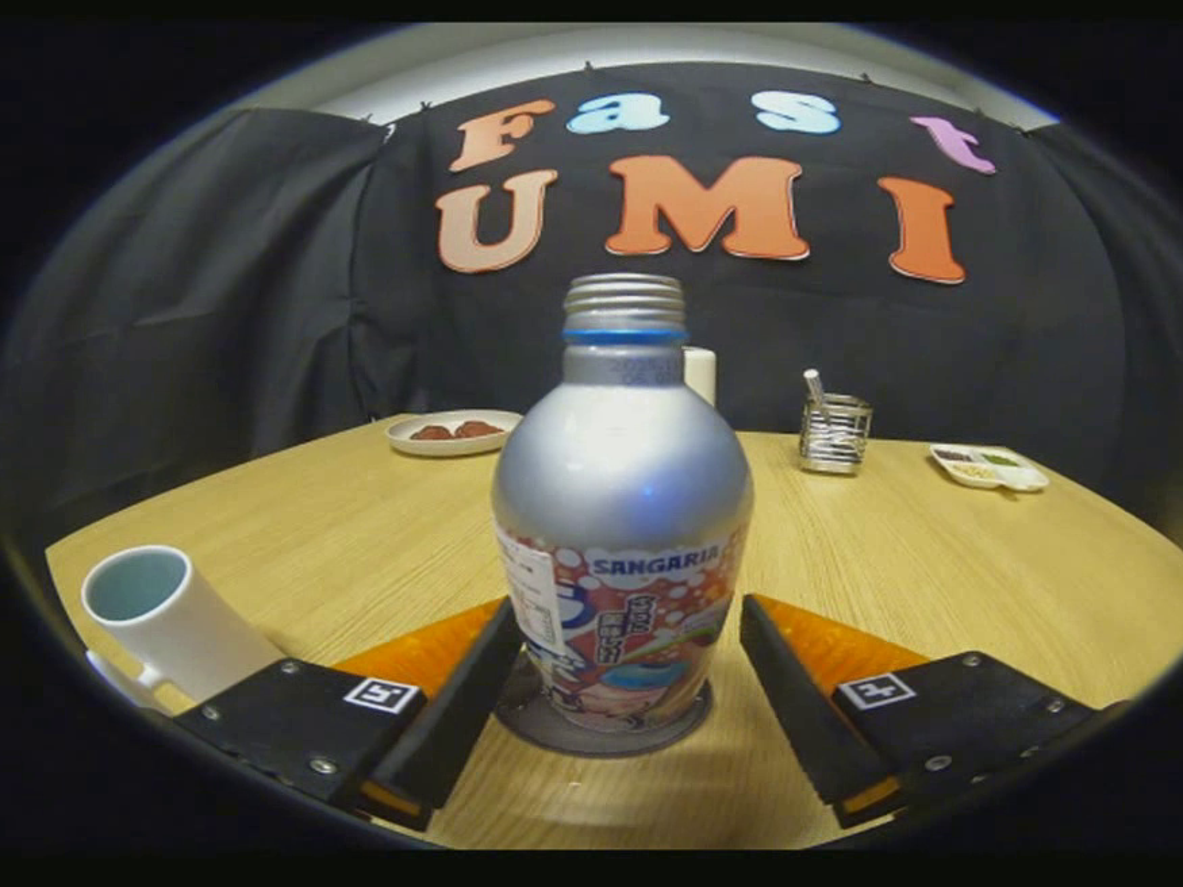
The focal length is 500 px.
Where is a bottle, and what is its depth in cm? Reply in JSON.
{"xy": [621, 482], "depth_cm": 8.8}
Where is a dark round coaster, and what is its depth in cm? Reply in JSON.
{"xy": [536, 722], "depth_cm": 12.8}
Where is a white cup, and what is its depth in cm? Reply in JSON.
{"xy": [698, 357], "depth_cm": 43.9}
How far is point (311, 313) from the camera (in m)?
0.94
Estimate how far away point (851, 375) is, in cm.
70.3
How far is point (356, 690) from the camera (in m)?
0.07
